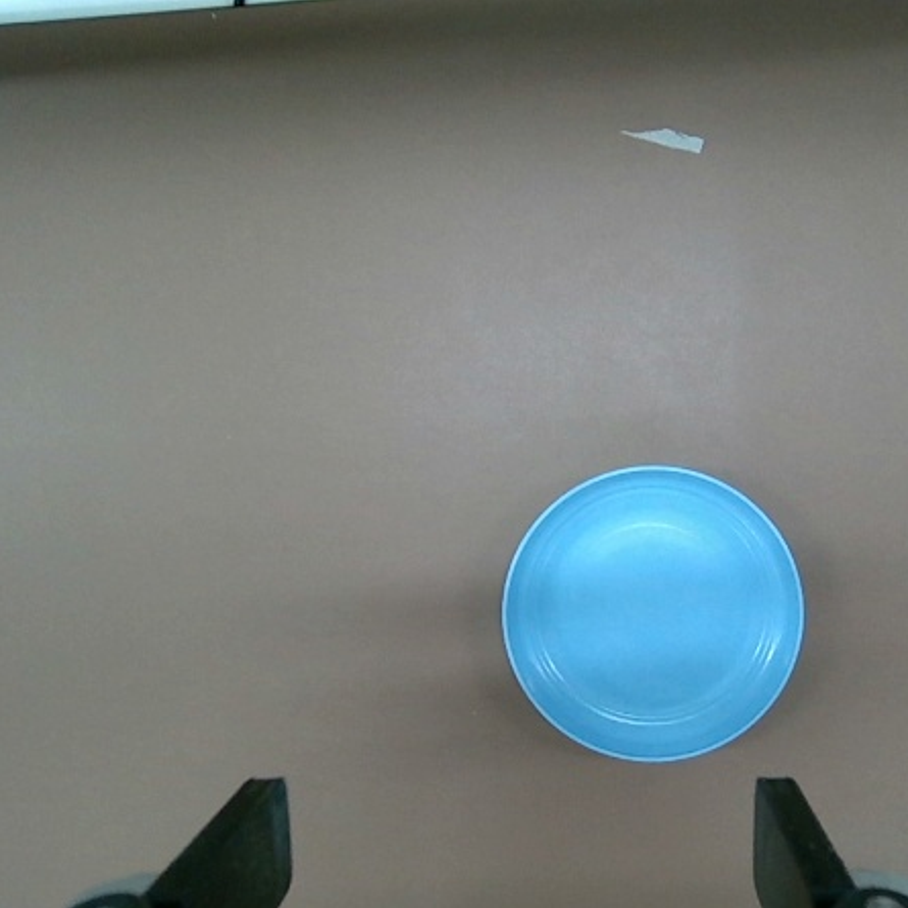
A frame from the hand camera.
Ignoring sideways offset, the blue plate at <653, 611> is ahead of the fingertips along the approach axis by 0.37 meters.
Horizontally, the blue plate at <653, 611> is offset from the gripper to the right.
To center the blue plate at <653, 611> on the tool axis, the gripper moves 0.06 meters to the right and 0.05 meters down.
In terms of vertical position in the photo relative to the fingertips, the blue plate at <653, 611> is further up.
